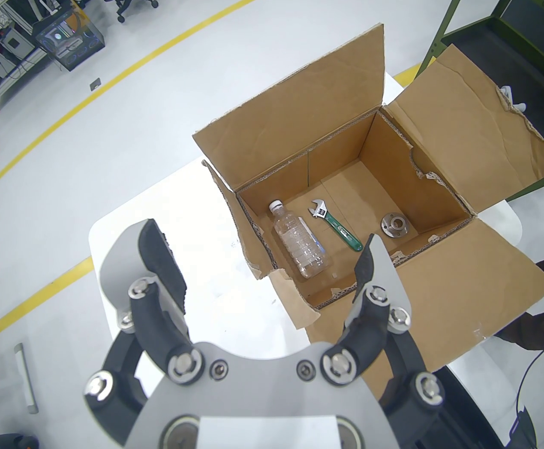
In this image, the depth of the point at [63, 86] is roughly 175.2 centimetres.
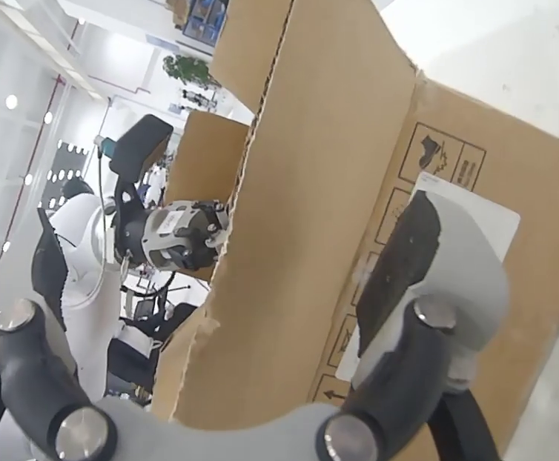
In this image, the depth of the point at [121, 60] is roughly 742.6 centimetres.
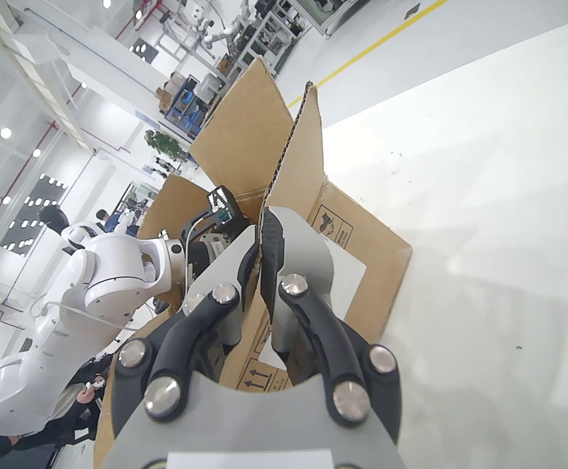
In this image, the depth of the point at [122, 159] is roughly 706.6 centimetres.
